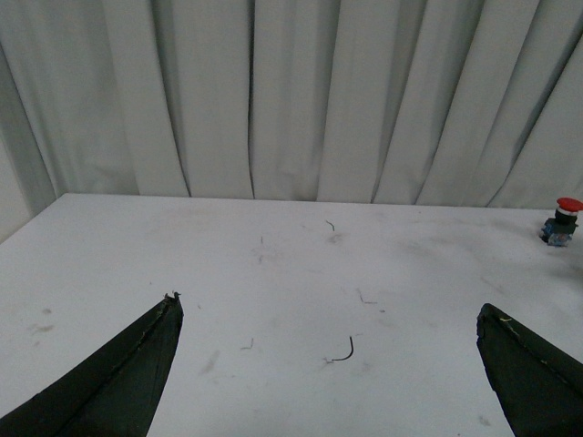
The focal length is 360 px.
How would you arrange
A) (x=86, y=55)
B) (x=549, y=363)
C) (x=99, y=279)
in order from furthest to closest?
(x=86, y=55), (x=99, y=279), (x=549, y=363)

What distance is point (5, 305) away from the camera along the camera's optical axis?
0.453 meters

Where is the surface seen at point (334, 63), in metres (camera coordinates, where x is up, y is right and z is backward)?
(0.237, 0.063, -0.535)

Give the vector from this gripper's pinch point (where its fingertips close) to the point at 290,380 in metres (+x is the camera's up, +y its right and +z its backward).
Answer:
(-0.140, -0.011, -0.272)

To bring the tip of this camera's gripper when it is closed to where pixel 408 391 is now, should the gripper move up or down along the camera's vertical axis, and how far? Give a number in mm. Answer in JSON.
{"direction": "down", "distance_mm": 149}

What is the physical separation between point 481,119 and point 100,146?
2.149 ft

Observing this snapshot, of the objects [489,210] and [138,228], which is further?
[489,210]

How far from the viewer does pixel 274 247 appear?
0.578m

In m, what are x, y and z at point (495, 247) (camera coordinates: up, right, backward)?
(-0.039, 0.338, -0.601)

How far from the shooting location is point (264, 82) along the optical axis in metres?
0.563

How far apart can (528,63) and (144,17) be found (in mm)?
568

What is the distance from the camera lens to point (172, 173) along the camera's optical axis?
667 mm

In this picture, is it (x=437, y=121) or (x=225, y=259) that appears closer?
(x=225, y=259)

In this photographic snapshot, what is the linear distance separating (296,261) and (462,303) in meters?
0.236

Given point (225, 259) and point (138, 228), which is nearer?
point (225, 259)

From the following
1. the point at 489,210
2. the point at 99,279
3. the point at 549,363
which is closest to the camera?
the point at 549,363

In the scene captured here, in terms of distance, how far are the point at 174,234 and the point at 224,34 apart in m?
0.316

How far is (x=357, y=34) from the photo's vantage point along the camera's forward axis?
511mm

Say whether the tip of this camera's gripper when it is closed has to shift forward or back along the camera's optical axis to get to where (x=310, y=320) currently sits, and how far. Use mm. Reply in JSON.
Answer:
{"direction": "forward", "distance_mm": 345}

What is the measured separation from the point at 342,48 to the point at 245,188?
0.981 feet

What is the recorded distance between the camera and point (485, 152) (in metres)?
0.633

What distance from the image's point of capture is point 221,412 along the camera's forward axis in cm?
34.0

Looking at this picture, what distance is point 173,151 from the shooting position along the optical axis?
0.635 metres

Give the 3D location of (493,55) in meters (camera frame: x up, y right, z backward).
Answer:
(0.245, 0.293, -0.524)

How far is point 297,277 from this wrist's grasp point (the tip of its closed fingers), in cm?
42.1

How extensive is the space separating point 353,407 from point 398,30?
0.497 metres

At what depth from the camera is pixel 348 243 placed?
595 mm
